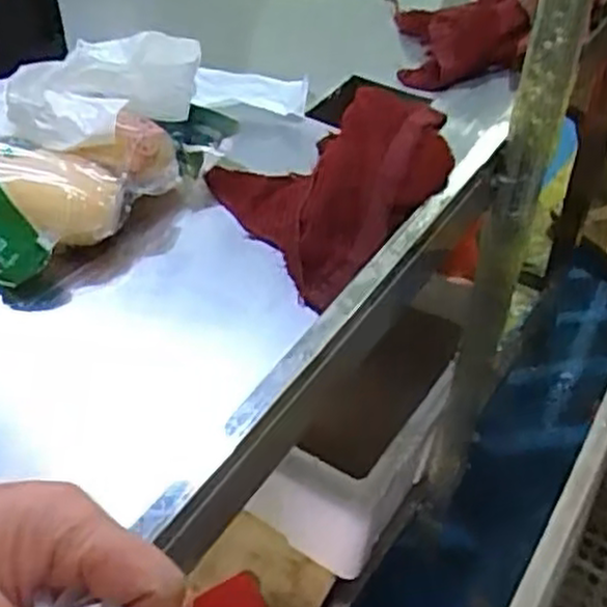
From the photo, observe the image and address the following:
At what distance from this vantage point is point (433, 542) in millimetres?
1282

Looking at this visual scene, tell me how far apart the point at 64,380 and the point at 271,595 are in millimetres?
452

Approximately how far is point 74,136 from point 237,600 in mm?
641

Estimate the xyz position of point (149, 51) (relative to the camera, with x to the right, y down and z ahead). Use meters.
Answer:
(-0.137, -0.225, 0.696)

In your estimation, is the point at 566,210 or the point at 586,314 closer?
the point at 566,210

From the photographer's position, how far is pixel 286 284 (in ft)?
2.051

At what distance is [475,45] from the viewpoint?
0.829m

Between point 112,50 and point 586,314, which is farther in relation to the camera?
point 586,314

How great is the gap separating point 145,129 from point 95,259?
0.411 feet

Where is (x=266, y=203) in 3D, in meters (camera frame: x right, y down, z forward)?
(-0.034, -0.090, 0.705)

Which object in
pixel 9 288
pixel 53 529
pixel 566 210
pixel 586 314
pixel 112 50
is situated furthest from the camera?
pixel 586 314

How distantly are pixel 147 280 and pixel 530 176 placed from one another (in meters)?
0.357

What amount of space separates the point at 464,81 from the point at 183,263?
0.370 metres

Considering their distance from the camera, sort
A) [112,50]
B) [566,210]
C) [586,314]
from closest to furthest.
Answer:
[112,50], [566,210], [586,314]

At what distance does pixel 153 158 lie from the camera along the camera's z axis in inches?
26.72

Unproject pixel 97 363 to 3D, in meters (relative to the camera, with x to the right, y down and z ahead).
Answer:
(-0.193, 0.056, 0.733)

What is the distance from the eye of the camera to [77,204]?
0.639 metres

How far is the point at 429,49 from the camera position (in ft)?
2.766

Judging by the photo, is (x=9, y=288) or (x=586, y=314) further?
(x=586, y=314)

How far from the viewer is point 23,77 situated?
27.95 inches

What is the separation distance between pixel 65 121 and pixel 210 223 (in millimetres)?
148

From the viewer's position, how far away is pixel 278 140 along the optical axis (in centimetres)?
77.6

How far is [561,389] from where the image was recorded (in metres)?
1.513
